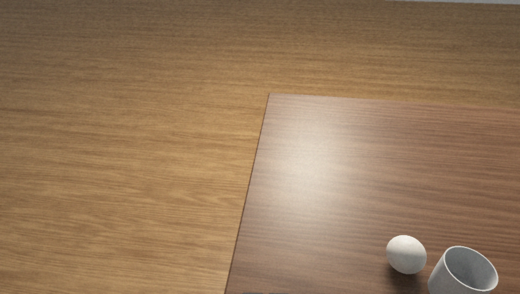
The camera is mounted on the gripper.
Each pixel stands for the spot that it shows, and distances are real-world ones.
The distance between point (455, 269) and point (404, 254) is 52 mm.
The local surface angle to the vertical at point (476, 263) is 0 degrees.
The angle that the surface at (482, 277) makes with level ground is 89 degrees.
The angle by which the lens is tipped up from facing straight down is 51 degrees.
